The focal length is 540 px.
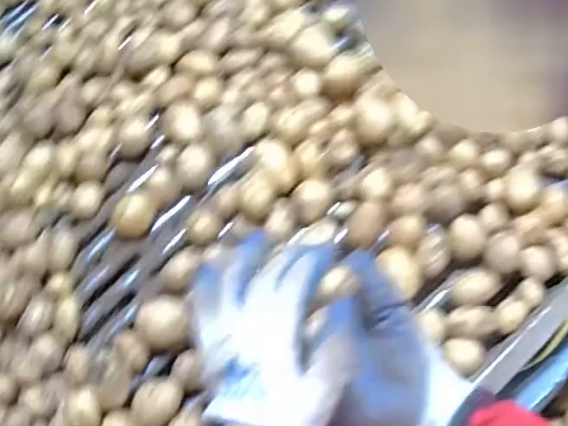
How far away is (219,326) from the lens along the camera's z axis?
356 millimetres

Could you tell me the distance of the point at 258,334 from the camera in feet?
1.11

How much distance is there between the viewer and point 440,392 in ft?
1.11

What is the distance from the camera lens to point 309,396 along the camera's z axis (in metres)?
0.32

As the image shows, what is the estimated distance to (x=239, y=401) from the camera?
0.33 metres
